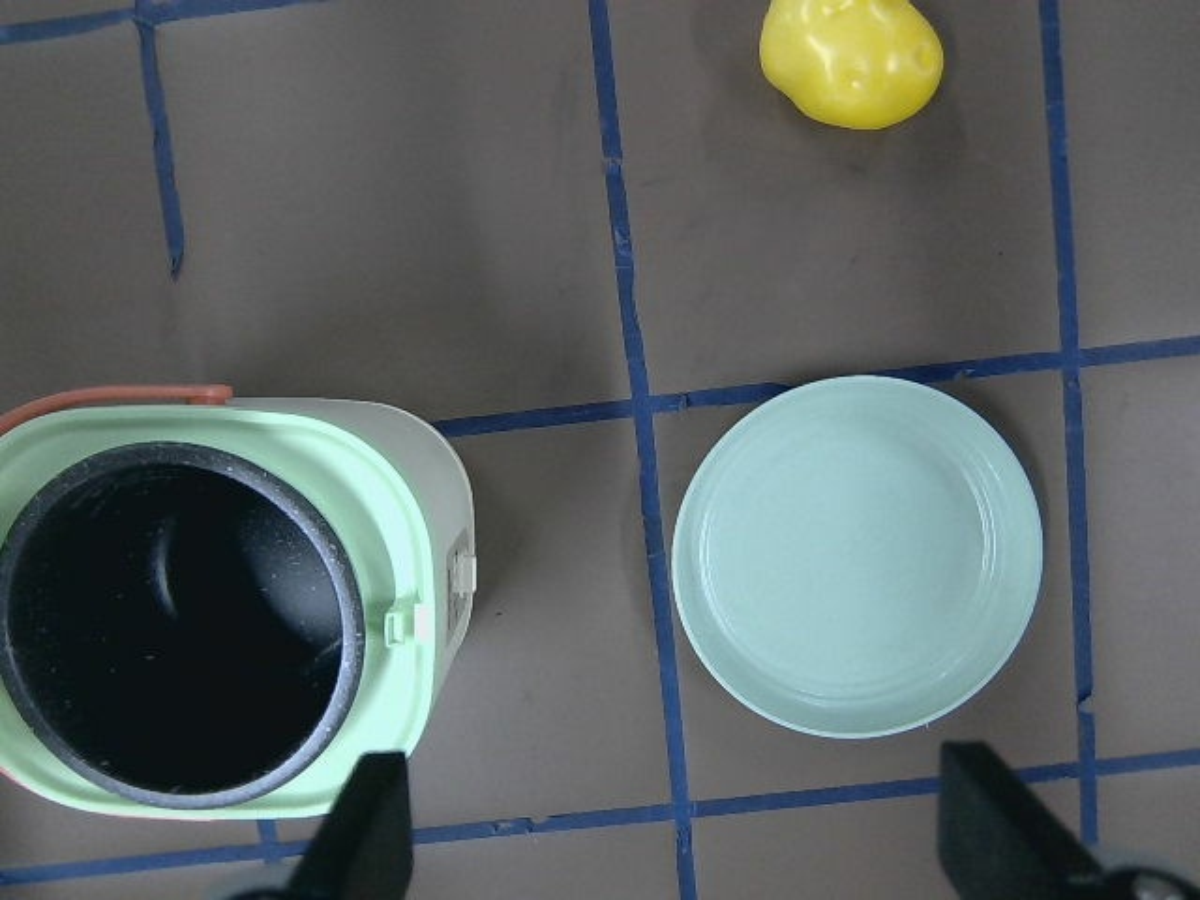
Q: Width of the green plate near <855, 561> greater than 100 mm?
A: Yes
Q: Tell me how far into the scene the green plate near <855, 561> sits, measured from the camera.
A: Approx. 485 mm
